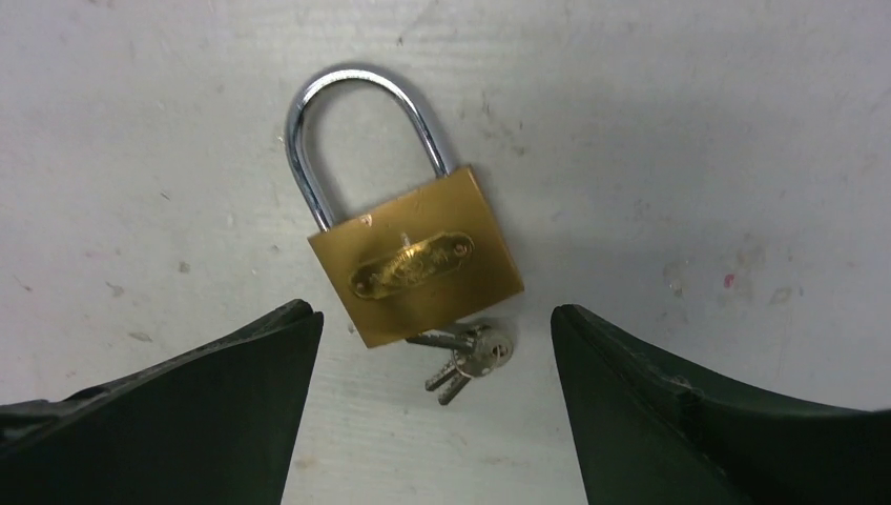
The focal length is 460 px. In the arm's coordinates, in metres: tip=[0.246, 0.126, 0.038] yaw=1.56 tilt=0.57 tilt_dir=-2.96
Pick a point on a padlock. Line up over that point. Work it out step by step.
Padlock: pixel (416, 260)
Spot straight below the gripper: (440, 284)
Error right in the image ≈ -0.008 m
Error up in the image ≈ 0.009 m
Image right, in the arm's axes = (cos(yaw), sin(yaw)) = (cos(1.56), sin(1.56)) = (0.011, 1.000)
Image up, in the arm's axes = (-sin(yaw), cos(yaw)) = (-1.000, 0.011)
Move = error right · image right + error up · image up = -0.008 · (0.011, 1.000) + 0.009 · (-1.000, 0.011) = (-0.009, -0.008) m
New position = tip + move = (0.246, 0.126) + (-0.009, -0.008) = (0.237, 0.118) m
Length of the move = √((-0.009)² + (-0.008)²) = 0.012 m
Lined up before moving (within 0.02 m)? 0.012 < 0.02, so yes
